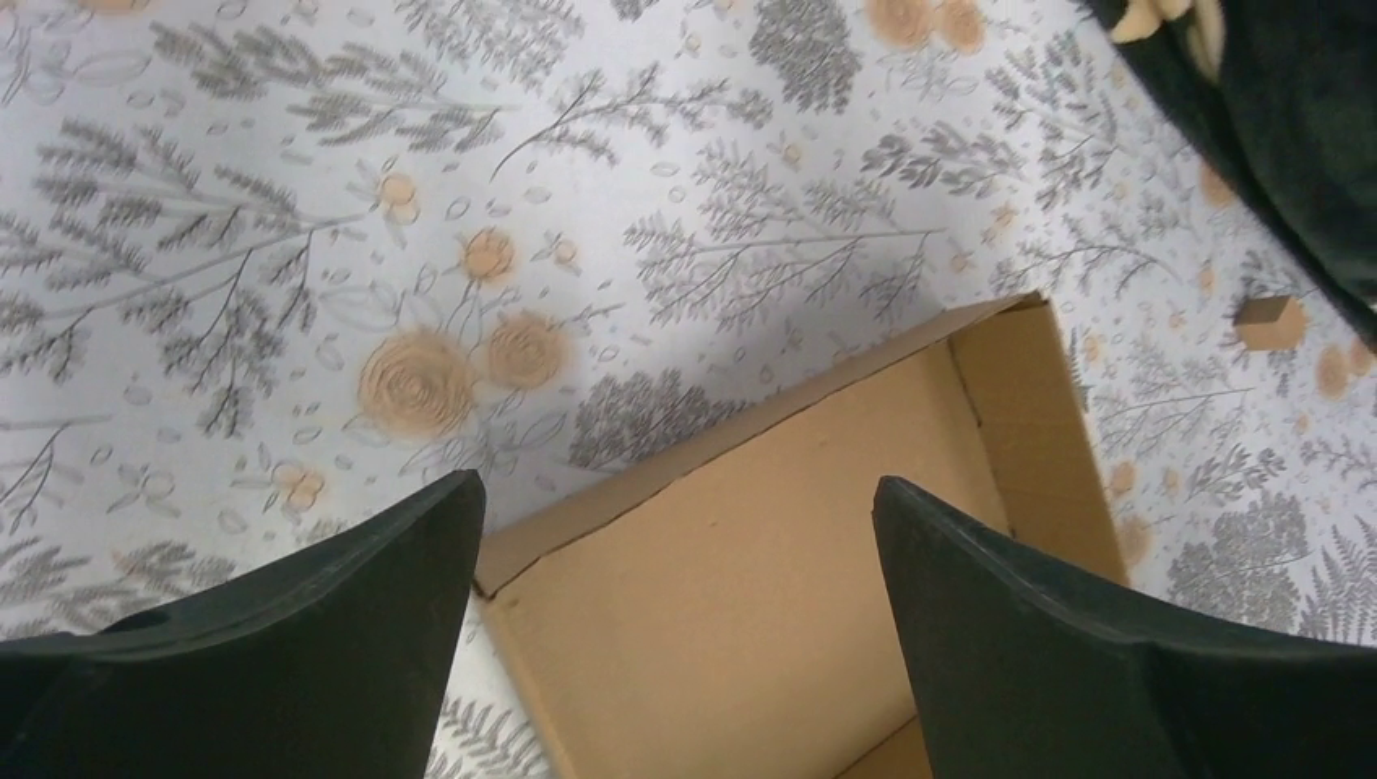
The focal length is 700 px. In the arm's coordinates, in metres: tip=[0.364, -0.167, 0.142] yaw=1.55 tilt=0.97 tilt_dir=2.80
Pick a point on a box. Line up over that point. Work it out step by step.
Box: pixel (690, 620)
Where the gripper would land: (539, 451)
Offset right in the picture ~ 0.065 m
Offset up in the picture ~ -0.074 m
Picture right, in the arm's axes = (cos(yaw), sin(yaw)) = (cos(1.55), sin(1.55)) = (0.021, 1.000)
Picture up, in the arm's axes = (-sin(yaw), cos(yaw)) = (-1.000, 0.021)
Move = offset right * picture right + offset up * picture up = 0.065 * (0.021, 1.000) + (-0.074) * (-1.000, 0.021) = (0.075, 0.063) m
Target = tip + move = (0.364, -0.167) + (0.075, 0.063) = (0.439, -0.104) m
Length of the move = sqrt(0.075**2 + 0.063**2) = 0.098 m
Already lined up (within 0.02 m)? 0.098 >= 0.02, so no
